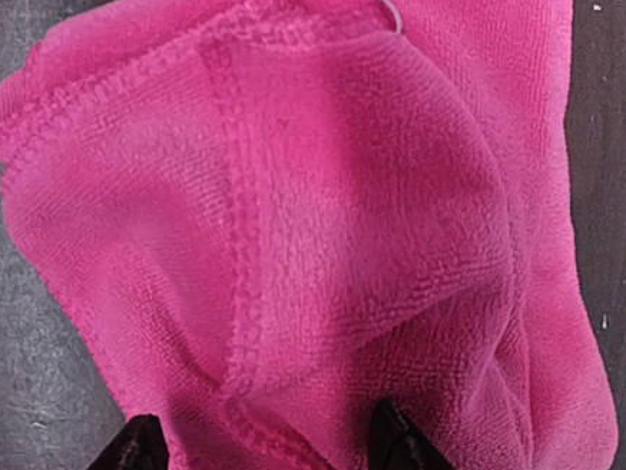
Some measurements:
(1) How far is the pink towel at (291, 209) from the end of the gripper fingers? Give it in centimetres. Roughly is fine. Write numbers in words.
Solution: Five centimetres
